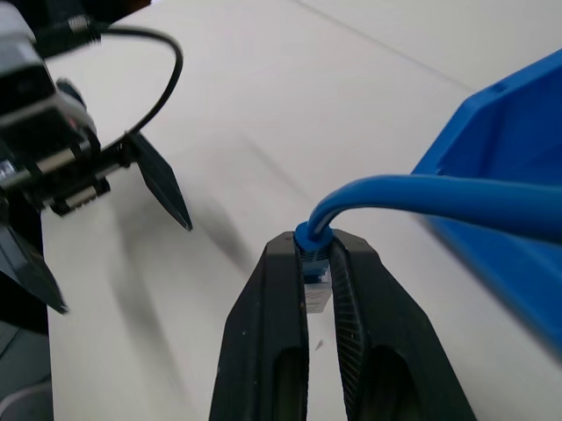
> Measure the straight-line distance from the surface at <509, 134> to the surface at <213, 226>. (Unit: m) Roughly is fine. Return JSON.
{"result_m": 0.21}
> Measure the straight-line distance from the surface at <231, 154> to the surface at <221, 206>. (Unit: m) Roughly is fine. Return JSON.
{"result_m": 0.06}
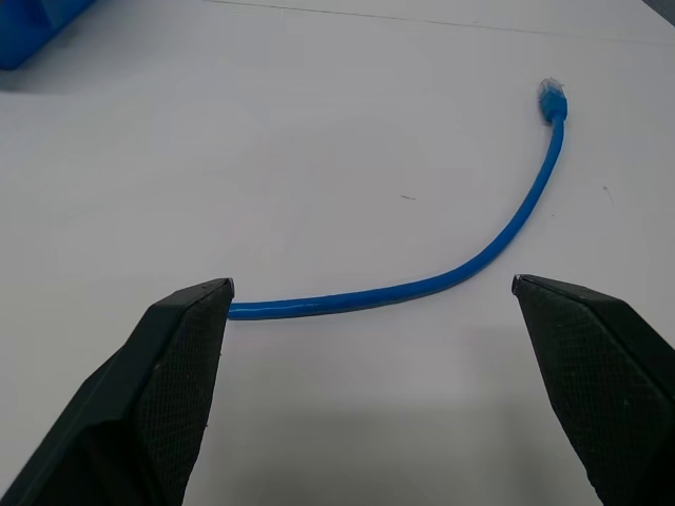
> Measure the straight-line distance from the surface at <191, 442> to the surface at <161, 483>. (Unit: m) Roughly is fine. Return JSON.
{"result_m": 0.01}
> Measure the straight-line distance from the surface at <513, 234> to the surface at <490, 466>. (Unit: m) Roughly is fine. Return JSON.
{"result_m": 0.09}
